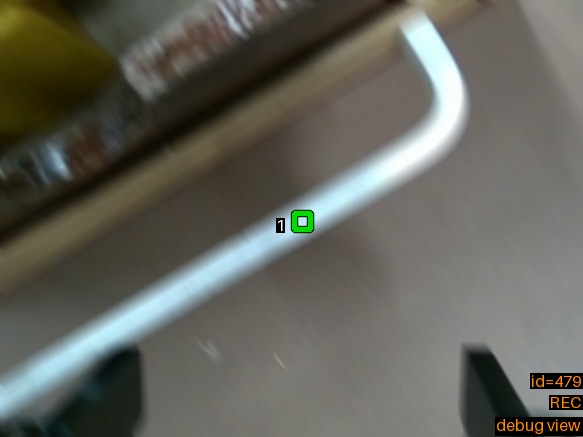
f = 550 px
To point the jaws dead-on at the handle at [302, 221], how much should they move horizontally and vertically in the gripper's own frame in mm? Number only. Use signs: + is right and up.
(+2, +52)

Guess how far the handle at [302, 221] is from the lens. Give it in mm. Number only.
136

